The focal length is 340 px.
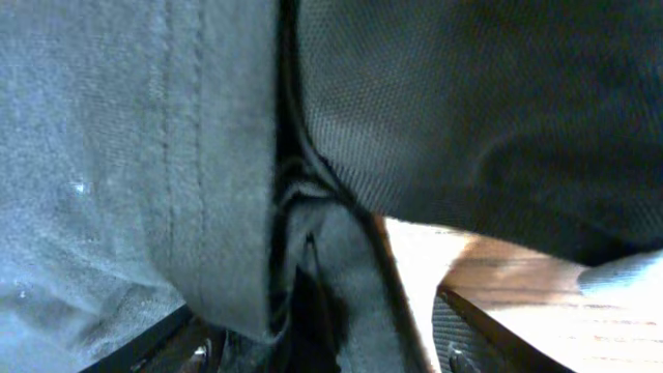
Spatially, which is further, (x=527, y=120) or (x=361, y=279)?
(x=361, y=279)

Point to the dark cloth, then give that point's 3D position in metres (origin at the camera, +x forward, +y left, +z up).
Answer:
[467,104], at (0.062, -0.026, 0.015)

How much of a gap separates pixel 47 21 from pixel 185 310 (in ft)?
0.27

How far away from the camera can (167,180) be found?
0.241 feet

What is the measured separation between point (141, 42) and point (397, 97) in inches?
2.18

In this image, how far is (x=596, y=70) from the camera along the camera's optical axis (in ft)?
0.19

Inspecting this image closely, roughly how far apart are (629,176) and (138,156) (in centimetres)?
10.1

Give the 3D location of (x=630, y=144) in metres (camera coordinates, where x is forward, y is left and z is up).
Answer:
(0.060, -0.055, 0.007)

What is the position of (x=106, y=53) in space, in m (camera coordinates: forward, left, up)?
(0.077, 0.052, 0.031)

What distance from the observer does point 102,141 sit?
0.277 ft

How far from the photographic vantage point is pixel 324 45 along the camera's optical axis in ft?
0.20

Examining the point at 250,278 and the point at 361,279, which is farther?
the point at 361,279

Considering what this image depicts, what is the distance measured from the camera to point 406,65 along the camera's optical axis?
61 mm

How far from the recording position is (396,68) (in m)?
0.06

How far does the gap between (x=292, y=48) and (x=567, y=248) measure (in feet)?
0.23

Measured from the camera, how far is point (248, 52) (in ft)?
0.21

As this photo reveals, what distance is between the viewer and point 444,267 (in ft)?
0.30
